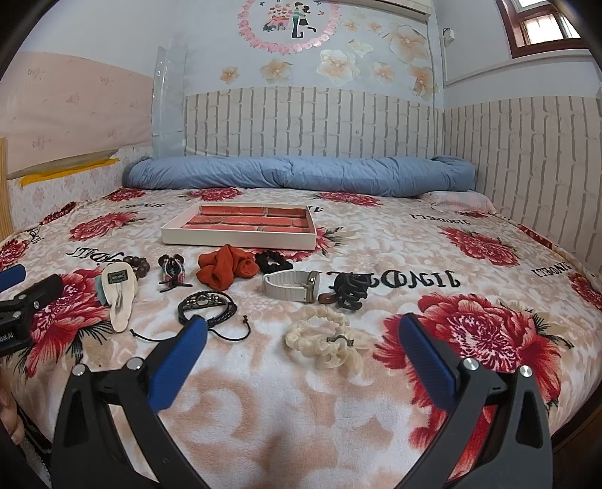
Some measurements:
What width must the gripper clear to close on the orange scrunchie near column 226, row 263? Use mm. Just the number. 50
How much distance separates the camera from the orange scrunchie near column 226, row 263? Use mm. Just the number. 309
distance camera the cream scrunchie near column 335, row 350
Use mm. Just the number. 190
